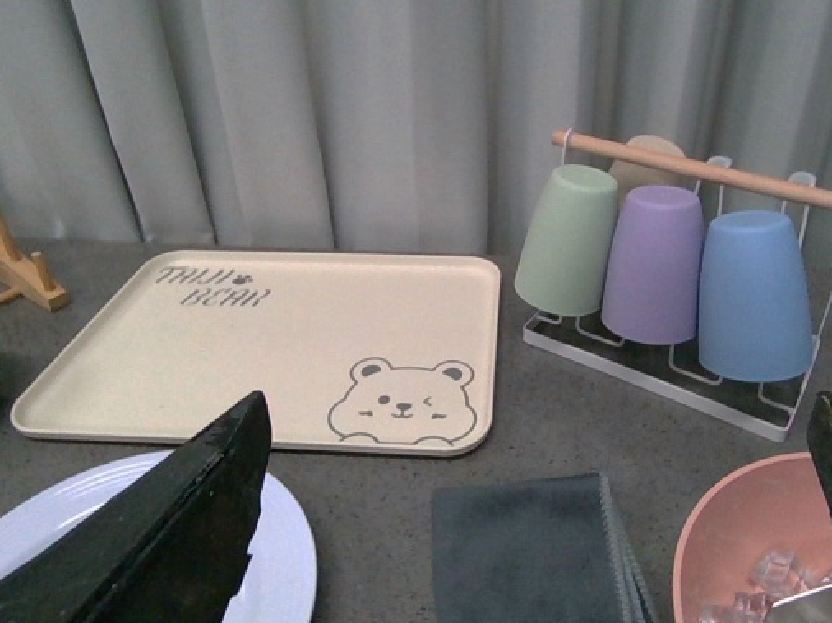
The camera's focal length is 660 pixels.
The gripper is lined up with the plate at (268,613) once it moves 12.2 centimetres left and 28.2 centimetres down.
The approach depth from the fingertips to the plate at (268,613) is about 13.8 centimetres.
